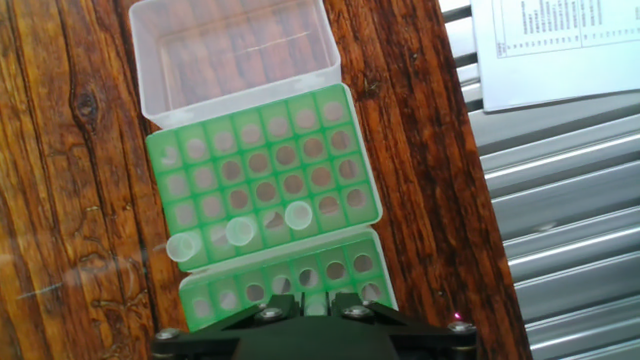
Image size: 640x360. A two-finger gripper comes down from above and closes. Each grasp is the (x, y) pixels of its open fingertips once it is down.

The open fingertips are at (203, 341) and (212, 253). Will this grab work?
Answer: No

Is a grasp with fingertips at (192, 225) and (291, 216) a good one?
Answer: No

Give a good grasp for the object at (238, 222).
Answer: [[228, 200], [257, 259]]

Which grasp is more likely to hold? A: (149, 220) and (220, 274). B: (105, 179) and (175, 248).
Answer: A

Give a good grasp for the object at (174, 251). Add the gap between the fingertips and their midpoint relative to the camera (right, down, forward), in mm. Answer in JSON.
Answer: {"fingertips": [[173, 214], [198, 275]], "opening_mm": 37, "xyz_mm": [-78, 39, 258]}

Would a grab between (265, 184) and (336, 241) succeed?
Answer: Yes

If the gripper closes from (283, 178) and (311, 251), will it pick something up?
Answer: Yes

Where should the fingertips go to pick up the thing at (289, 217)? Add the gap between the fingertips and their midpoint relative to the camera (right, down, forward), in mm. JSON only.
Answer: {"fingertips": [[278, 190], [321, 238]], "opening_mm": 37, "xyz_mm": [-13, 22, 257]}

